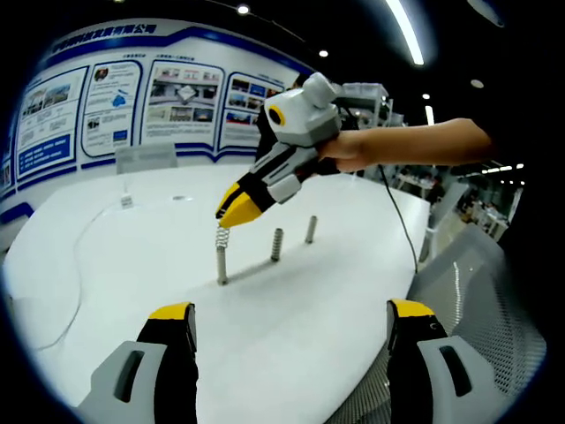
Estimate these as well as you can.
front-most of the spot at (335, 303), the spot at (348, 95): the spot at (335, 303)
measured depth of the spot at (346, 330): 0.192 meters
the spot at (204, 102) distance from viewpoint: 1.789 meters
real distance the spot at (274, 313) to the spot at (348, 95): 2.819 meters
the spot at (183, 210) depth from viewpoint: 0.431 meters
